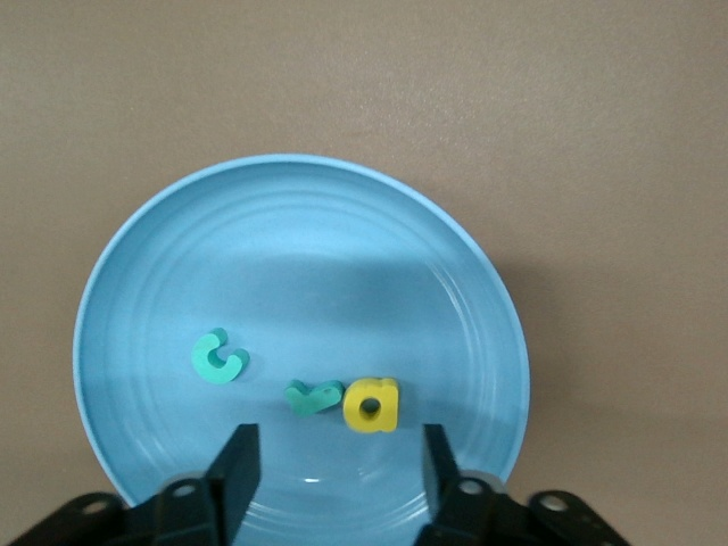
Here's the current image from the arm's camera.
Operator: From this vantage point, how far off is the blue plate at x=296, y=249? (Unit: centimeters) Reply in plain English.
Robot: Looking through the camera, the blue plate at x=296, y=249 is about 20.0 centimeters away.
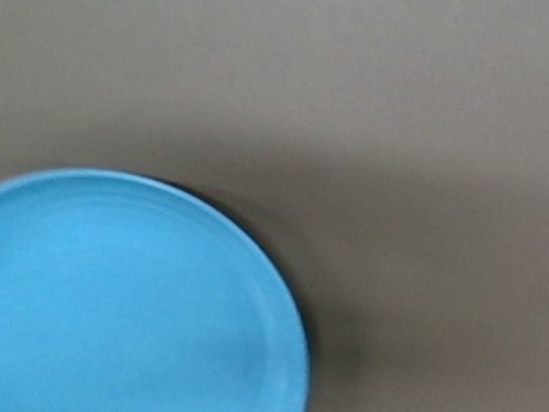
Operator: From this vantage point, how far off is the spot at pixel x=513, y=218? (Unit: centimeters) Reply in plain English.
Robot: Looking through the camera, the spot at pixel x=513, y=218 is about 36.9 centimeters away.
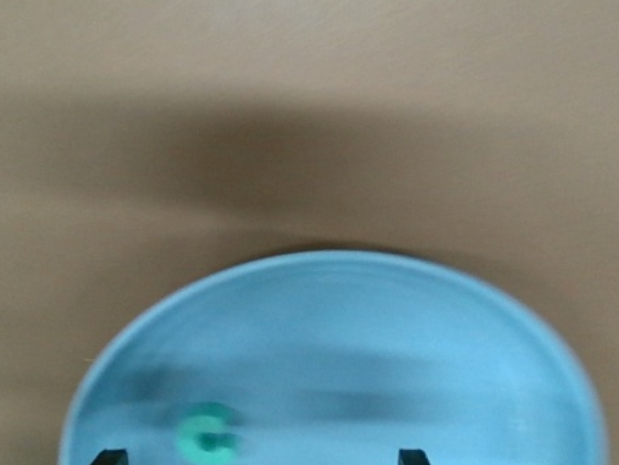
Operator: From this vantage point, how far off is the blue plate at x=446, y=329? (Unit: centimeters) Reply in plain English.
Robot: Looking through the camera, the blue plate at x=446, y=329 is about 19.4 centimeters away.
